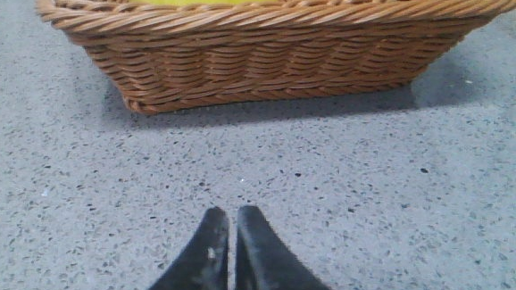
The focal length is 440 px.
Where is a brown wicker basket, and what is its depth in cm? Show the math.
Pixel: (370, 9)
Edge pixels: (54, 26), (479, 26)
Size in pixels = 479 - 54 = 425 px
Real size ≈ 20.0 cm
Depth = focal length × real size / size in pixels = 440 × 20.0 / 425 = 20.7 cm
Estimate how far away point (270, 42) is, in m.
0.207
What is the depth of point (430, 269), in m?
0.161
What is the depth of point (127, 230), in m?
0.176
